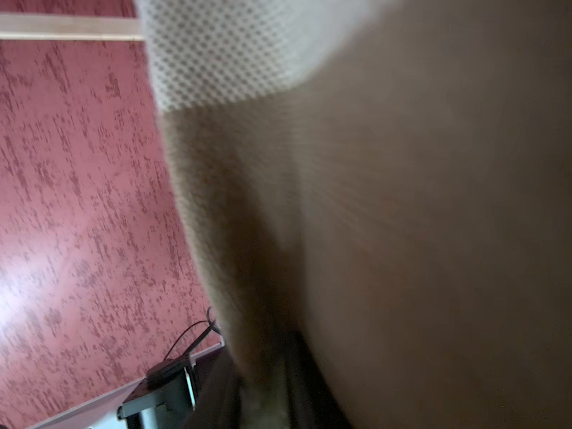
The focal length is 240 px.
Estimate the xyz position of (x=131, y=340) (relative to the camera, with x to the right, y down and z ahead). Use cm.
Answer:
(-39.8, 30.1, 58.4)

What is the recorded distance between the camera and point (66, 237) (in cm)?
46.7

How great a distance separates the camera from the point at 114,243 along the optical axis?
0.514 meters

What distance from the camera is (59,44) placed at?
15.65 inches

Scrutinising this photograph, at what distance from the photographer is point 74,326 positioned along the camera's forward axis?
513mm

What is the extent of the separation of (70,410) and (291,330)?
82.1cm

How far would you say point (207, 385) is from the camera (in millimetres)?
66

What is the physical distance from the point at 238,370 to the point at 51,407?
2.655 ft

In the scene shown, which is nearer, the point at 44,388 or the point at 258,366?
the point at 258,366

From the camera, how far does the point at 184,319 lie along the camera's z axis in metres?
0.640

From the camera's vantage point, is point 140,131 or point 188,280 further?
point 188,280

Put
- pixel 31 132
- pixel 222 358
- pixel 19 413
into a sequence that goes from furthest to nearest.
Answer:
pixel 19 413
pixel 31 132
pixel 222 358

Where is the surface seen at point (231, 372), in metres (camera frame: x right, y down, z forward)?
(-0.017, 0.045, 0.072)

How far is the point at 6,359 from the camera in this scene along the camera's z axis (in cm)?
46.2

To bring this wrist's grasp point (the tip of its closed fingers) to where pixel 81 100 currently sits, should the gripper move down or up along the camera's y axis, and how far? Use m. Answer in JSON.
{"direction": "up", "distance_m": 0.259}

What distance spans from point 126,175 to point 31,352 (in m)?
0.425

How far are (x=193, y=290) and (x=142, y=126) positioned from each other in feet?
1.322

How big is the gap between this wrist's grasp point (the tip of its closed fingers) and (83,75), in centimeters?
58.9

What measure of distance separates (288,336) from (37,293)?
2.180 feet

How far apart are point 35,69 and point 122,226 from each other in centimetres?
31.1

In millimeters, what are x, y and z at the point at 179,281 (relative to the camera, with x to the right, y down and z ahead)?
(-283, 164, 609)

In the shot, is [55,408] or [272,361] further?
[55,408]

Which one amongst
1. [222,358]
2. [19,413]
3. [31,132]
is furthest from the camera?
[19,413]

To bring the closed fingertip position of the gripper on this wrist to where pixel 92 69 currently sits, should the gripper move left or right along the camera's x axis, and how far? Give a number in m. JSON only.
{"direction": "left", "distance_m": 0.371}

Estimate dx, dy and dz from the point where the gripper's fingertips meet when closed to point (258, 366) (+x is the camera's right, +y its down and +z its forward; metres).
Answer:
(0.000, -0.003, -0.017)

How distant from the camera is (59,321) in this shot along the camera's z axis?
1.624 feet

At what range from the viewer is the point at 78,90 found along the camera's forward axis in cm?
42.5
